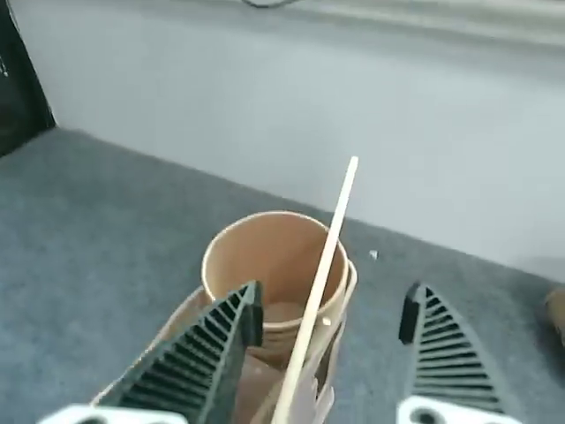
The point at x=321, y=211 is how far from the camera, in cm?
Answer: Its depth is about 51.2 centimeters.
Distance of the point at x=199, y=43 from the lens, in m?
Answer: The depth is 0.469 meters.
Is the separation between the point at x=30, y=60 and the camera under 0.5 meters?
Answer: No
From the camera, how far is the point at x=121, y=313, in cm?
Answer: Looks like 39.7 centimeters.
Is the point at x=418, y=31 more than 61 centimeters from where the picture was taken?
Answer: No
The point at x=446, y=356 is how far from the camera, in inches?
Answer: Estimated at 3.6 inches.
